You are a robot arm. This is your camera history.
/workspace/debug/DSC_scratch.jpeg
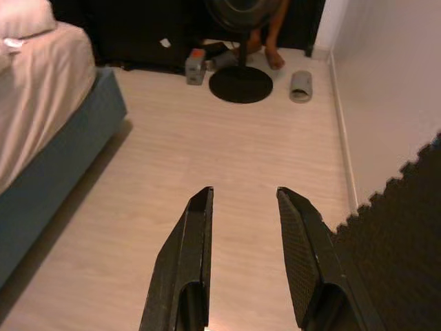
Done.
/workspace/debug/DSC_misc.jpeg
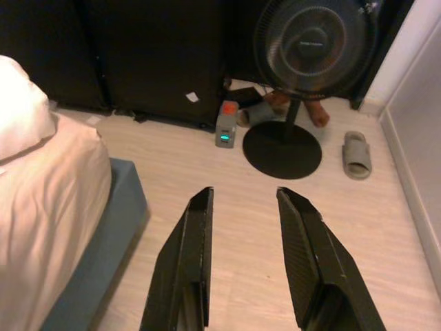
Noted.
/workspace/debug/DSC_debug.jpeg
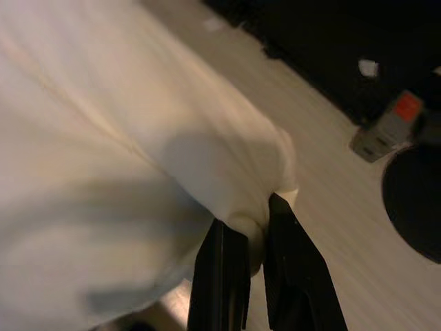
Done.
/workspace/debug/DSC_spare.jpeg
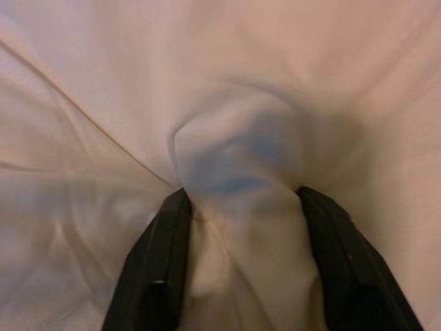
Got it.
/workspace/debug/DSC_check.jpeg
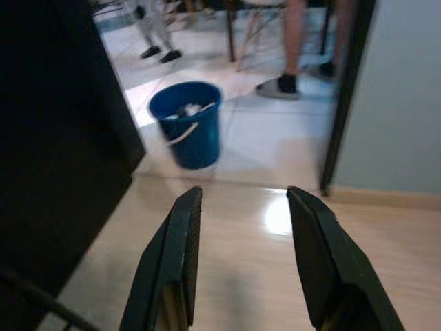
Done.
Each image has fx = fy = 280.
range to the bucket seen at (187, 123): 990 millimeters
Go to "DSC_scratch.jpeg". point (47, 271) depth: 815 millimeters
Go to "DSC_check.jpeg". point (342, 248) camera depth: 74 millimeters
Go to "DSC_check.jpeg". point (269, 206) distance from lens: 1015 millimeters
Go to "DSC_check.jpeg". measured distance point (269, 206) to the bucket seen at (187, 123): 417 millimeters
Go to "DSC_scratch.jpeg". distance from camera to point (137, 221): 904 millimeters
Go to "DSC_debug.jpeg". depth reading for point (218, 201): 79 millimeters
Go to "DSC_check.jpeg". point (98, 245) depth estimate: 977 millimeters
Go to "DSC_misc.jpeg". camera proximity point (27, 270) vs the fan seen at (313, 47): point (27, 270)
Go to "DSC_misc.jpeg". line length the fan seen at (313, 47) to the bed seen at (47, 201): 766 millimeters
